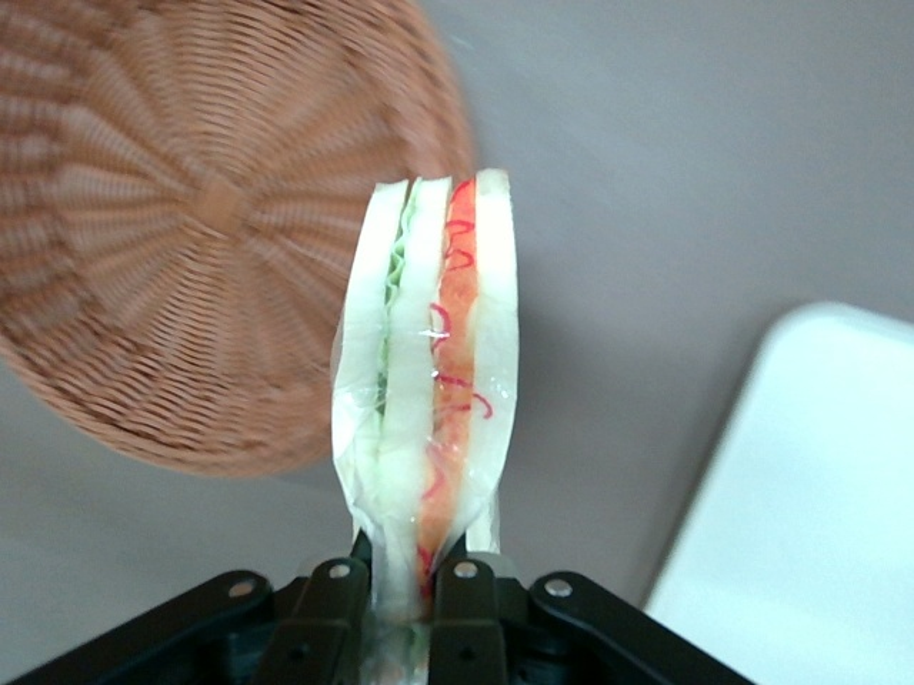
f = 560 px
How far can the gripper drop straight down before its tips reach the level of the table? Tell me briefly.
The tips are 7.0 inches up.
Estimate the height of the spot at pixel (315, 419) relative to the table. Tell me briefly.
It's 1.8 inches up.
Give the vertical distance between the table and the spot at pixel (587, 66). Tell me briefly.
Its height is 0.0 inches.
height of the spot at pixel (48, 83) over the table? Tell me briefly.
Its height is 0.9 inches.
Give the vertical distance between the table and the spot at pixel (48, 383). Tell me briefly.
It's 2.1 inches up.
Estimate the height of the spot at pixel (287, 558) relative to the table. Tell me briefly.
Its height is 0.0 inches.
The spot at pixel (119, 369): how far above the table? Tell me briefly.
Its height is 1.1 inches.
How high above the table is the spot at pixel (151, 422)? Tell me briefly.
It's 1.7 inches up.
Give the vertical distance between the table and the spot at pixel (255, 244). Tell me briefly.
Its height is 0.6 inches.
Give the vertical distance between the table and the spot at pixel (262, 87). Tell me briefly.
It's 0.6 inches up.
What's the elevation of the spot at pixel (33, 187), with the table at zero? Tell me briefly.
Its height is 0.8 inches.
